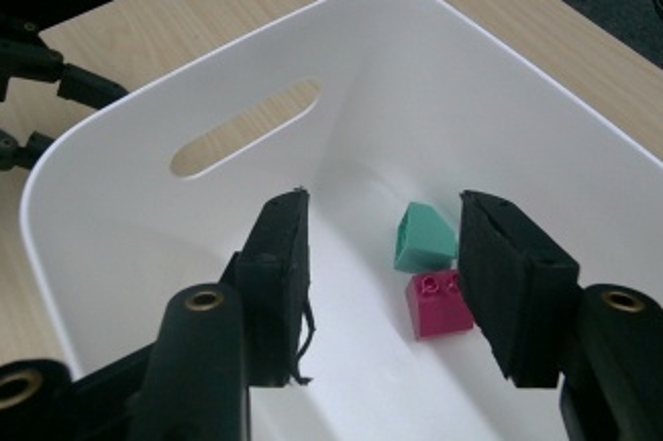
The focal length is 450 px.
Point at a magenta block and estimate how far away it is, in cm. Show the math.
Position in the image: (441, 315)
Edges: (431, 273), (445, 333)
Size in the image = sqrt((445 - 431)**2 + (333 - 273)**2) = 62 px
Physical size ~ 3.5 cm
Distance from the camera = focal length * physical size / size in the image = 450 * 3.5 / 62 = 25.4 cm
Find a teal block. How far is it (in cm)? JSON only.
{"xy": [427, 246], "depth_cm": 25.3}
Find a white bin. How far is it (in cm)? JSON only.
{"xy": [437, 119], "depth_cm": 23.0}
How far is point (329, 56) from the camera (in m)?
0.214
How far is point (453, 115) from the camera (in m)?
0.221
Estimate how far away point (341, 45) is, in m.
0.213
